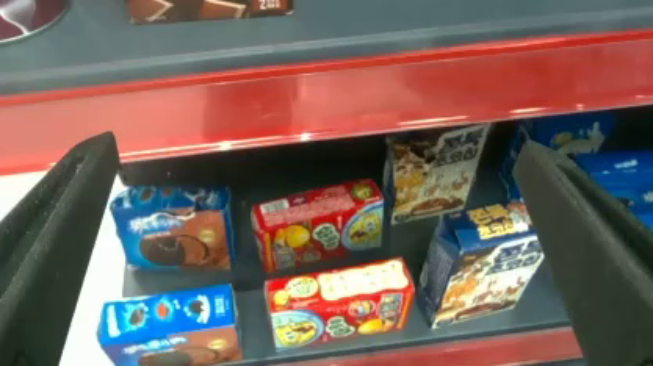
How far back from the lens is the point at column 296, row 318?
[a] 51.2 centimetres
[b] 27.9 centimetres
[c] 93.9 centimetres
Answer: a
How far back from the lens is the point at column 30, row 49?
[a] 24.6 centimetres
[b] 12.5 centimetres
Answer: a
How far back from the lens is the point at column 160, row 194?
[a] 83.4 centimetres
[b] 120.9 centimetres
[c] 57.5 centimetres
Answer: c
How far back from the lens is the point at column 636, row 91?
[a] 53.5 centimetres
[b] 29.0 centimetres
Answer: b
